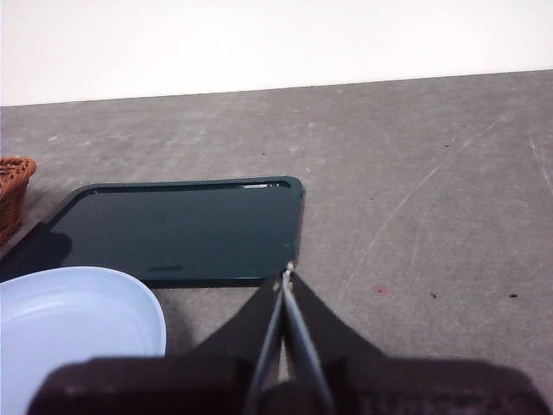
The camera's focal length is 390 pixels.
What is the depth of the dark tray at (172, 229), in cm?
37.3
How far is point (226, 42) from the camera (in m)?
0.701
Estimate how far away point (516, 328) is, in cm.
24.7
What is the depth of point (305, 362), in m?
0.090
